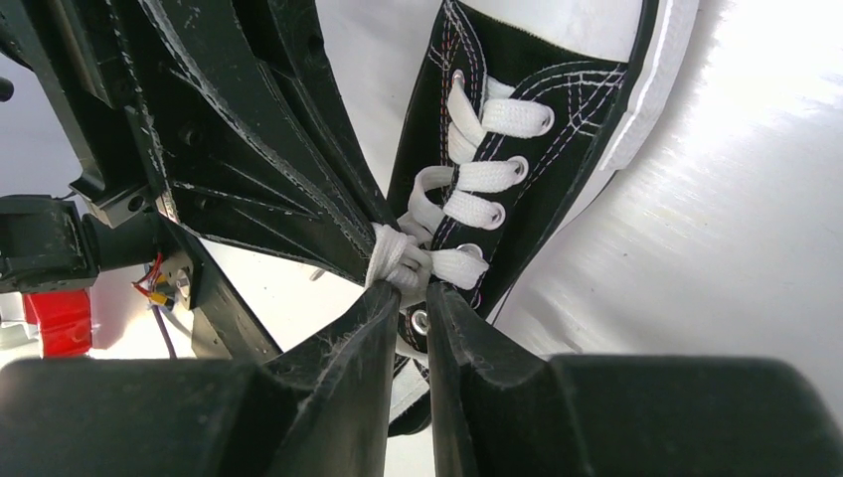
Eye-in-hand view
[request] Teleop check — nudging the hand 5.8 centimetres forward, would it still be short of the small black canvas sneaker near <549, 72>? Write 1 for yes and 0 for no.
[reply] 0
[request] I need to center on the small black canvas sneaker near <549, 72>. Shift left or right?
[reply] Right, that's it.
